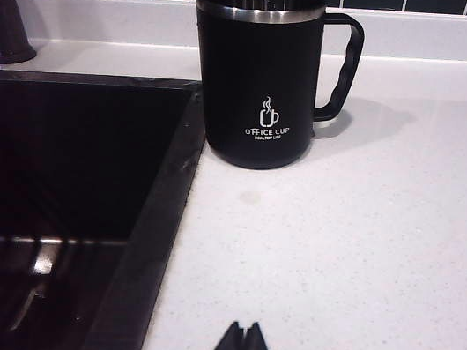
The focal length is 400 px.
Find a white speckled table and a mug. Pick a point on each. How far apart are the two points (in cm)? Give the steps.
White speckled table: pixel (396, 236), depth ≈ 24.6 cm
Mug: pixel (255, 74), depth ≈ 25.3 cm
Offset in the image plane ≈ 13.3 cm
Depth offset = 25.3 − 24.6 = 0.7 cm
Total distance = √(offset in the image plane² + depth offset²) = √(13.3² + 0.7²) = 13.3 cm
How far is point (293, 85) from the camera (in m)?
0.266
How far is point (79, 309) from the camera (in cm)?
42.1
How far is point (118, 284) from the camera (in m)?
0.198
